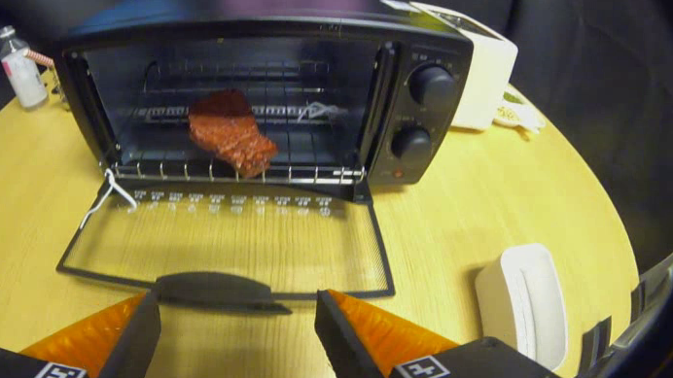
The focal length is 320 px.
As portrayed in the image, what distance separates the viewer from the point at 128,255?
0.237m

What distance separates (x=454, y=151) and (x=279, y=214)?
25.8cm

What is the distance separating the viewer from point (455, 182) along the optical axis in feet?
1.209

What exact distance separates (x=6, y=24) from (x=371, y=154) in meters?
0.897

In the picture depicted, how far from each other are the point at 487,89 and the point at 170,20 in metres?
0.408

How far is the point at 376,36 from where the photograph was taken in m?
0.196

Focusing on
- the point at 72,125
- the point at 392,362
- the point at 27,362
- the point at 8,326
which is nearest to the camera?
the point at 27,362

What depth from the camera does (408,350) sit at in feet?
0.325

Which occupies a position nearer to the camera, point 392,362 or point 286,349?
point 392,362

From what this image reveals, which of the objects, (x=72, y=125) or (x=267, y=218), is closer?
(x=267, y=218)

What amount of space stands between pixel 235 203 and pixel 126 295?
144mm

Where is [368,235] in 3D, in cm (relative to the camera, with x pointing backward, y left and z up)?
(-29.9, -3.1, -5.0)

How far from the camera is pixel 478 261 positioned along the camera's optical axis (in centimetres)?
29.5

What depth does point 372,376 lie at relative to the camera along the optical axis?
84mm

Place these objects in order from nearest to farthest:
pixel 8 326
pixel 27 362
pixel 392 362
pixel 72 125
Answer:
pixel 27 362 < pixel 392 362 < pixel 8 326 < pixel 72 125

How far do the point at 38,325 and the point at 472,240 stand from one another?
432 mm

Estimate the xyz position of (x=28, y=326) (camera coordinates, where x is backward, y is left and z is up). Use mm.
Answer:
(-160, 259, -160)

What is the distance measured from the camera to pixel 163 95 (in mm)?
308

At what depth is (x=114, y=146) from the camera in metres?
0.245

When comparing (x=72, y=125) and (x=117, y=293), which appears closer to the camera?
(x=117, y=293)

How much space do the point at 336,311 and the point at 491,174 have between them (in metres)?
0.341

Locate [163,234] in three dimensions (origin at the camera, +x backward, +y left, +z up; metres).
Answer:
(-0.259, 0.155, -0.051)

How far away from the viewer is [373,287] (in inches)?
10.37
